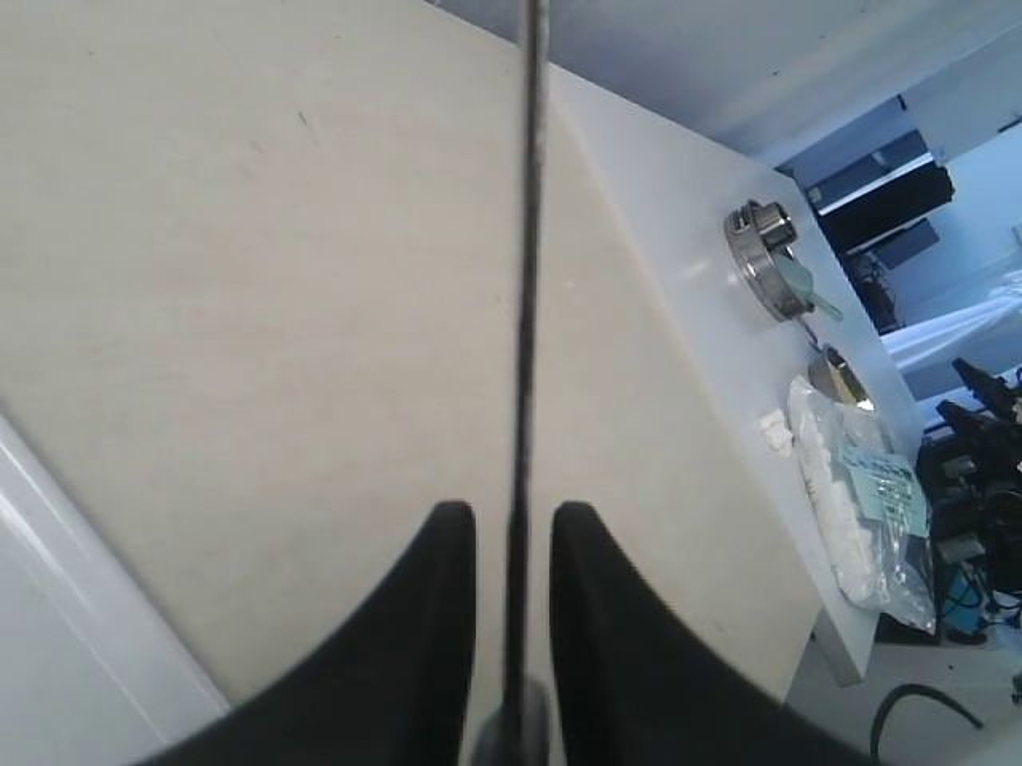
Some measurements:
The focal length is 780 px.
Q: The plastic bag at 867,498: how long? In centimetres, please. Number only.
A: 27.2
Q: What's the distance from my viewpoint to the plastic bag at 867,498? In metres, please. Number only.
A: 0.918
